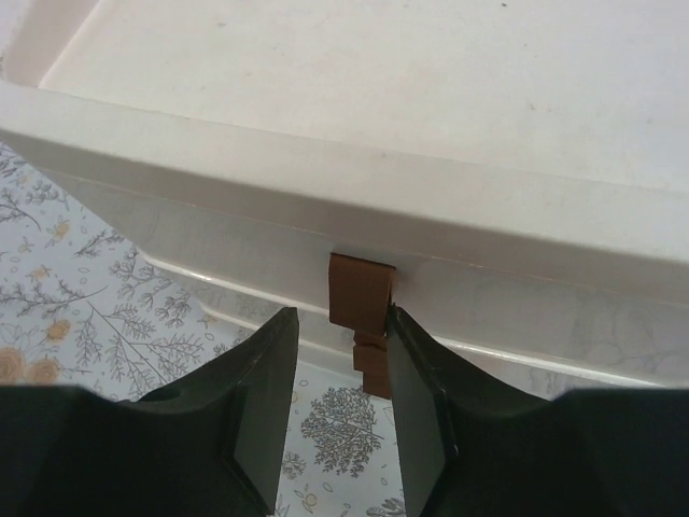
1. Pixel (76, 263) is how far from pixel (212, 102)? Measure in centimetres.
Looks like 35.0 centimetres.
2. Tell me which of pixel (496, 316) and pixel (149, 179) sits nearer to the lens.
Pixel (149, 179) is nearer.
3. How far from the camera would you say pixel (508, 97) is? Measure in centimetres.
11.4 centimetres.
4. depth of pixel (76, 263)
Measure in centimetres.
Somewhere near 40.0 centimetres.
